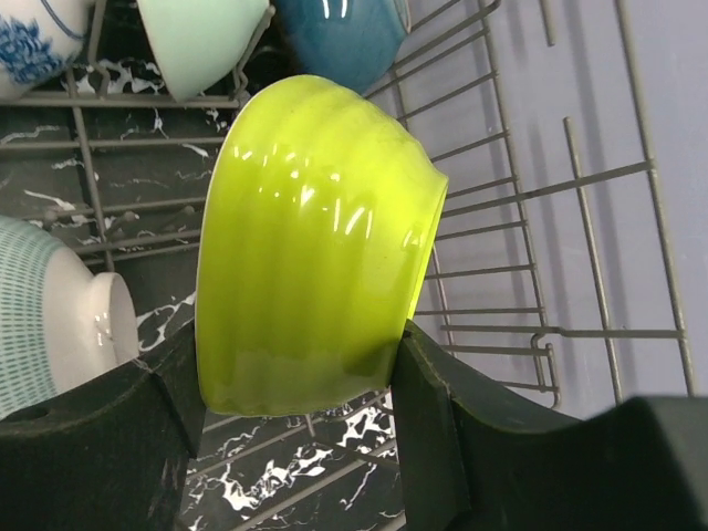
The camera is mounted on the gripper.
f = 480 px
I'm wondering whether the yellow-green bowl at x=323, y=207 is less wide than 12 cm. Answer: Yep
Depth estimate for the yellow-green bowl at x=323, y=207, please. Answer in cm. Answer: Depth: 10.6 cm.
